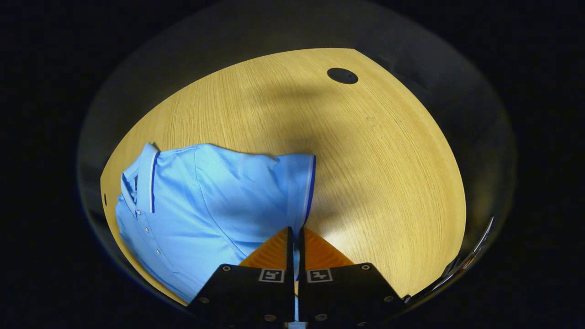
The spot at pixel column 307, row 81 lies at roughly 19.3 centimetres from the camera.
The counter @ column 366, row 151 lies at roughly 15.5 centimetres from the camera.
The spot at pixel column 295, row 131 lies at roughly 16.5 centimetres from the camera.
